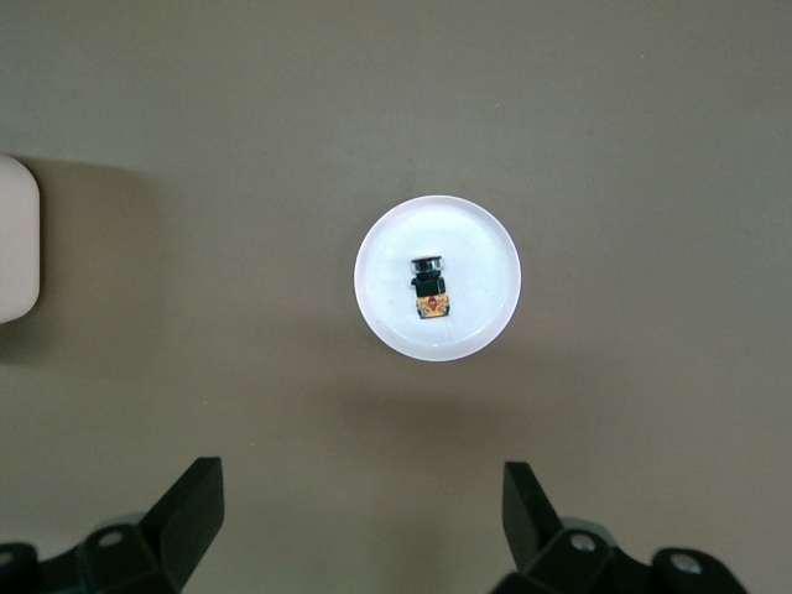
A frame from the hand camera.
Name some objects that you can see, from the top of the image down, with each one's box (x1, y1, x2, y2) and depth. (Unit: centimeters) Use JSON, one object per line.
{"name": "white plastic object", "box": [0, 155, 40, 323], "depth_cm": 53.3}
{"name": "white plastic object", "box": [354, 196, 521, 361], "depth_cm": 54.3}
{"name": "small black orange toy", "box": [411, 255, 449, 319], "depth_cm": 53.7}

